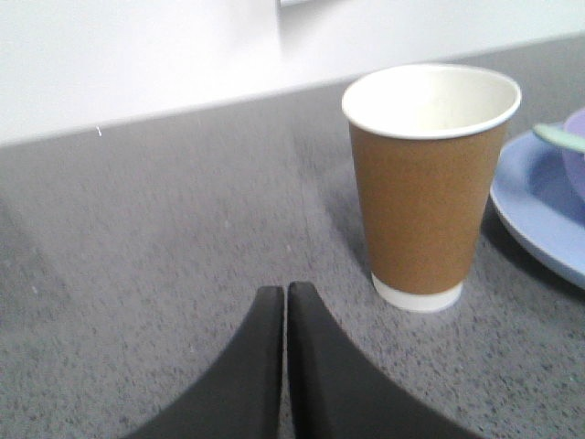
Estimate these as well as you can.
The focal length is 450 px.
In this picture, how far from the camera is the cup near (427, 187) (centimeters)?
Looks like 22.2 centimeters.
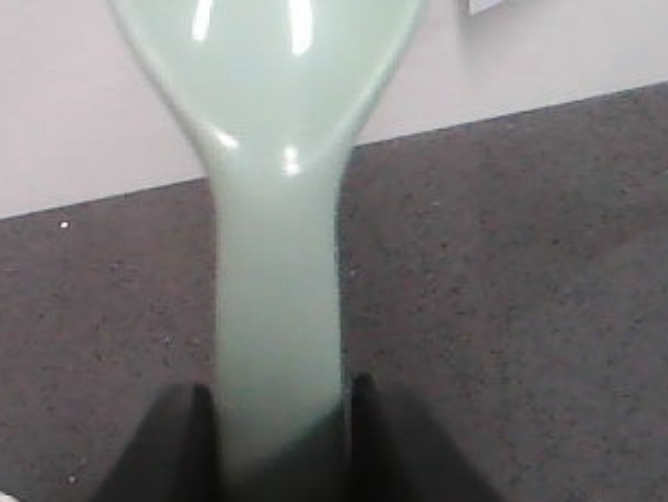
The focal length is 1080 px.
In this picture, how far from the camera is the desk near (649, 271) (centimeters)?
Looks like 58.1 centimeters.
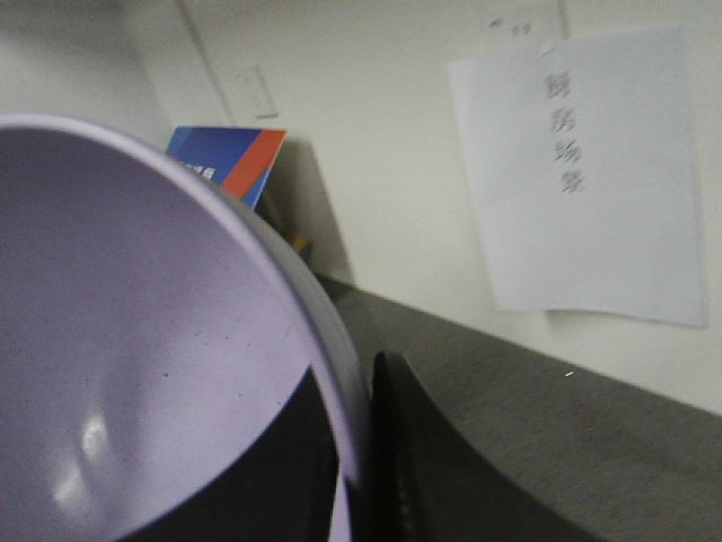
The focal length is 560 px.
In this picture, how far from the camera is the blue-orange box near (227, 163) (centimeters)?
Looks like 102.6 centimeters.
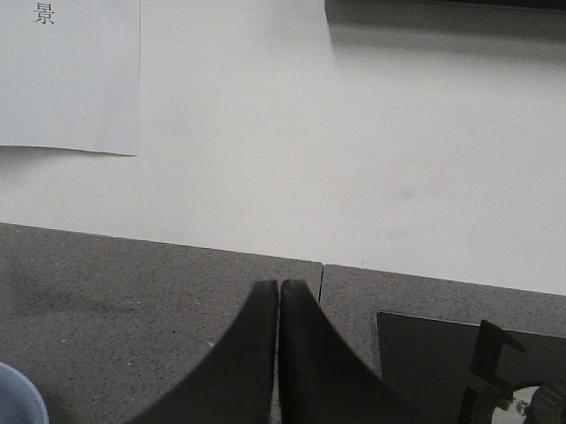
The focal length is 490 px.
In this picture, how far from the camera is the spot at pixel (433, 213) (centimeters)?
Looks like 58.4 centimeters.
